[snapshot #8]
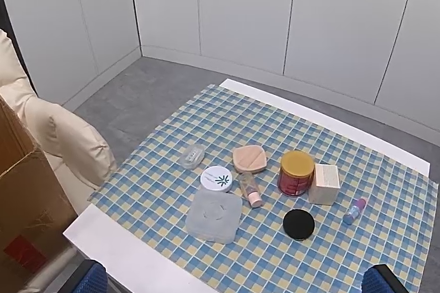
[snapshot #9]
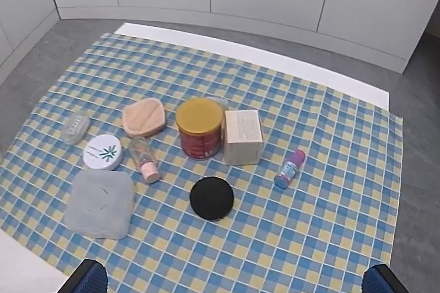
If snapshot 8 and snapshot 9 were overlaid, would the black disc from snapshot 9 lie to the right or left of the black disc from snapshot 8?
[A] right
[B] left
B
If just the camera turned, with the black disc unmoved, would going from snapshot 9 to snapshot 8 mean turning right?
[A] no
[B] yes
A
